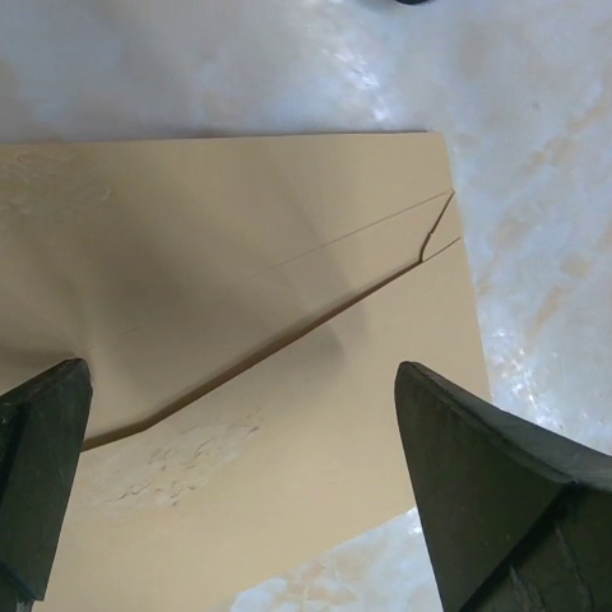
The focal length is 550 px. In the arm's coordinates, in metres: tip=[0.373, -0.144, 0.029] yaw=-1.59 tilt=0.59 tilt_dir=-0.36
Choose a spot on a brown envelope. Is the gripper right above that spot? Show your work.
Brown envelope: pixel (239, 267)
Where the gripper would land: (229, 360)
Offset right in the picture ≈ 0.002 m
Offset up in the picture ≈ 0.028 m
Picture right, in the arm's axes = (cos(yaw), sin(yaw)) = (cos(-1.59), sin(-1.59)) = (-0.019, -1.000)
Picture up, in the arm's axes = (-sin(yaw), cos(yaw)) = (1.000, -0.019)
Move = offset right · picture right + offset up · picture up = 0.002 · (-0.019, -1.000) + 0.028 · (1.000, -0.019) = (0.028, -0.003) m
Target = tip + move = (0.373, -0.144) + (0.028, -0.003) = (0.401, -0.147) m
Length of the move = √(0.028² + (-0.003)²) = 0.028 m
Lined up (within 0.02 m)? 0.028 ≥ 0.02, so no
